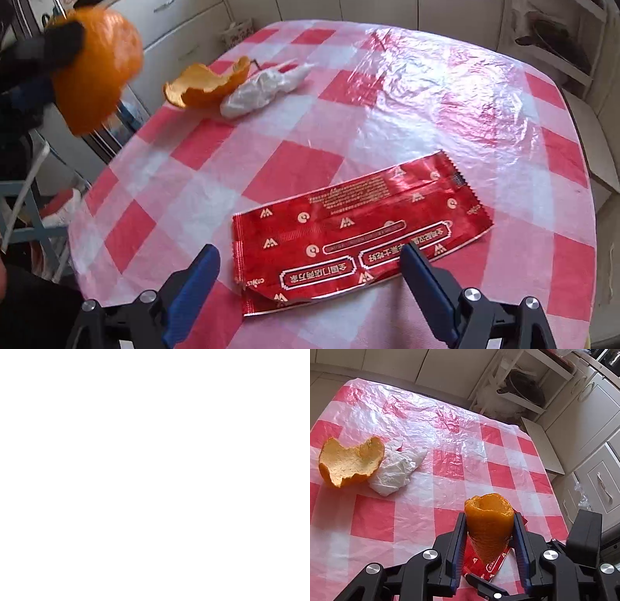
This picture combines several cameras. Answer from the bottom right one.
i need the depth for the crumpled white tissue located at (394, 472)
Looks like 247mm.

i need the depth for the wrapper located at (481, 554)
Looks like 118mm.

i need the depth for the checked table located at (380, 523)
Looks like 215mm.

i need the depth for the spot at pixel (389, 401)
Looks like 348mm.

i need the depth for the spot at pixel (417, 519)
Looks like 243mm.

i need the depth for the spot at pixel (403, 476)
Looks like 253mm.

